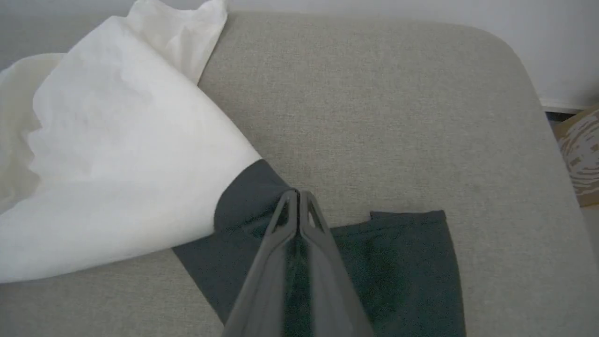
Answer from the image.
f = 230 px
Operator: Please tell me whether the surface at (x=542, y=86) or the surface at (x=51, y=258) is farther from the camera.
Robot: the surface at (x=542, y=86)
Operator: Tell me the distance between the surface at (x=203, y=123) and the surface at (x=51, y=258).
Robot: 15.2 centimeters
Operator: Need to know how much deeper the surface at (x=250, y=87) is than the surface at (x=203, y=123).
Robot: 6.3 centimeters
Operator: What's the camera depth reading for the surface at (x=494, y=303)?
Robot: 18.6 centimeters
Operator: Less than 50 centimeters between the lens and the surface at (x=148, y=263)? Yes or no?
Robot: yes
Operator: i need the depth for the surface at (x=147, y=275)
Robot: 18.7 centimeters
